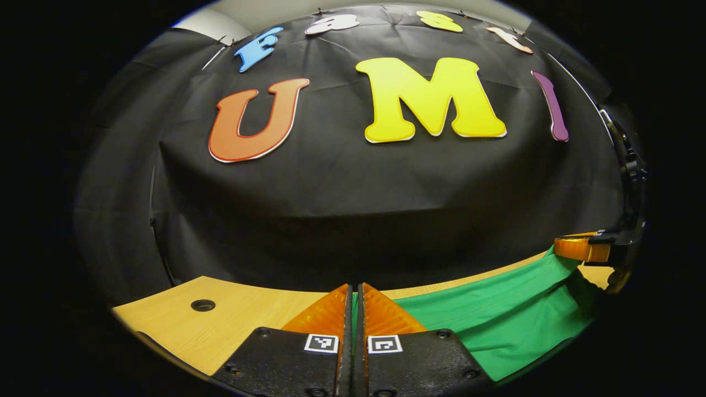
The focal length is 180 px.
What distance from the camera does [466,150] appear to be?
0.307 metres

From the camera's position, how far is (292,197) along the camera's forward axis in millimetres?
337

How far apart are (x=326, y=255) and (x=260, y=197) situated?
0.201 metres

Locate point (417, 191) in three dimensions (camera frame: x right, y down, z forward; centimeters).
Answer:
(12.2, -1.9, 31.6)

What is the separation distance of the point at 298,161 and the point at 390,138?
0.191 m

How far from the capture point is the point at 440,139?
0.316 meters

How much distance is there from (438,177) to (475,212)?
0.132m

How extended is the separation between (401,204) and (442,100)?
0.305 metres

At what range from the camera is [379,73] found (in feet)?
1.087

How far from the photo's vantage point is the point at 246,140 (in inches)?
13.58

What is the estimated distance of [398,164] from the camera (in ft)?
1.050

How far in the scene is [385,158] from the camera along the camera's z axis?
1.061 feet

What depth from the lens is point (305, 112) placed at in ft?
1.143

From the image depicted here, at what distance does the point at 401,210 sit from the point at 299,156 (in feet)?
0.771

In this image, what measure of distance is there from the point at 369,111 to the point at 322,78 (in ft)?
0.622

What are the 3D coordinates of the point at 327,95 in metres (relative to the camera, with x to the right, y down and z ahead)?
(-0.057, -0.281, 0.344)

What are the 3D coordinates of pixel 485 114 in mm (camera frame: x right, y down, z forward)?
(334, -243, 297)

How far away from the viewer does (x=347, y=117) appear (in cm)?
33.4
